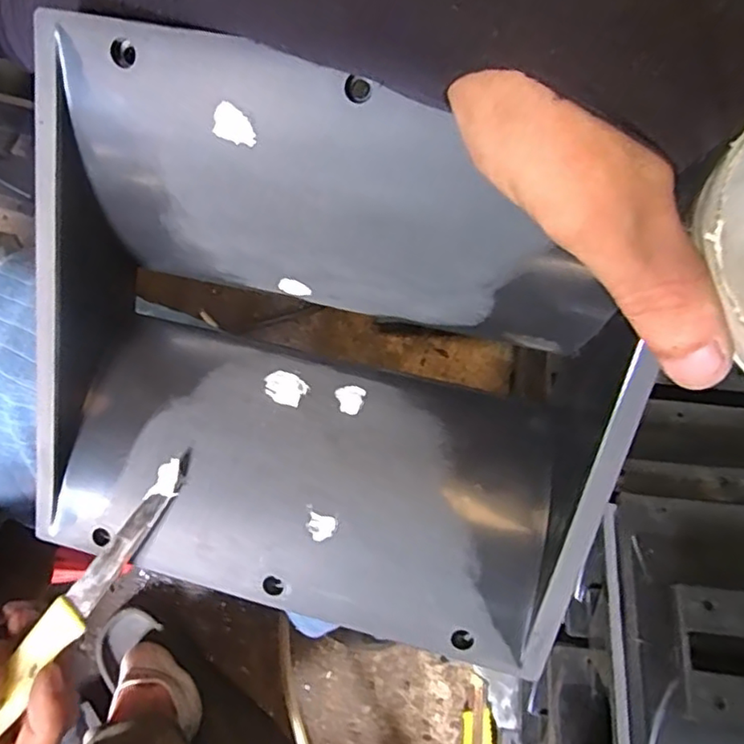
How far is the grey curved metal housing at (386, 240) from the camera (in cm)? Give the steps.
Edge pixels: (35, 206), (654, 386)
Physical span: about 25.8 cm
Apparent span = sqrt((654 - 35)^2 + (386 - 206)^2) = 645 px
Focal length: about 600 px
Depth = focal length * physical span / apparent span = 600 * 25.8 / 645 = 24.0 cm
